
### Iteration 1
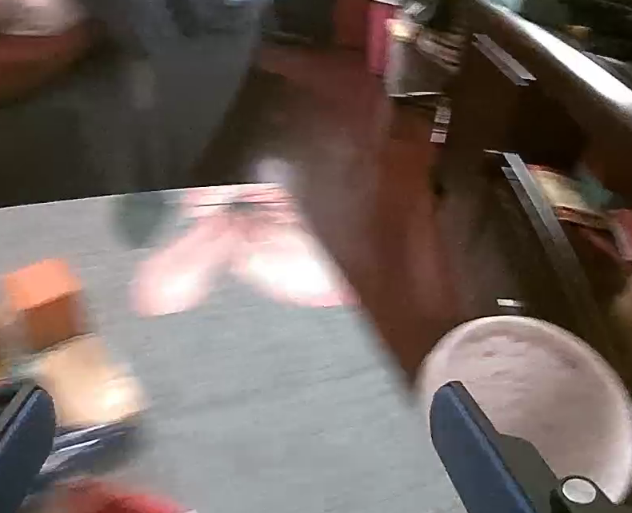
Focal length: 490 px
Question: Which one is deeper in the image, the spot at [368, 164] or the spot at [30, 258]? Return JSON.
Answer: {"result": "spot at [368, 164]"}


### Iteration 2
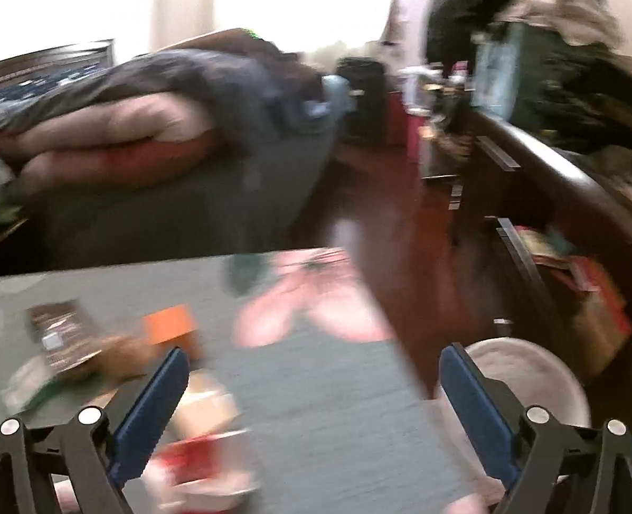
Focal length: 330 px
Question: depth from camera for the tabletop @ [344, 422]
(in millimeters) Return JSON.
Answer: {"result_mm": 214}

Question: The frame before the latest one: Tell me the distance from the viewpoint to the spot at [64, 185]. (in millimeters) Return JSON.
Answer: {"result_mm": 544}

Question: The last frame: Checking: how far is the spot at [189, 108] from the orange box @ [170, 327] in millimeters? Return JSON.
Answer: {"result_mm": 389}

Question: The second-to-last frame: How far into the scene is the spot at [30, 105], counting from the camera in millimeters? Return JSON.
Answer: {"result_mm": 485}

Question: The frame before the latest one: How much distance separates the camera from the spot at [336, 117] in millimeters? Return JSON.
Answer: {"result_mm": 1899}

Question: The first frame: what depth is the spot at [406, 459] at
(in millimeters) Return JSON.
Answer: {"result_mm": 234}

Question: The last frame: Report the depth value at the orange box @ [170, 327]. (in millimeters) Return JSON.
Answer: {"result_mm": 232}

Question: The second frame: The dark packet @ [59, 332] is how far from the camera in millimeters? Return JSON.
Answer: {"result_mm": 208}

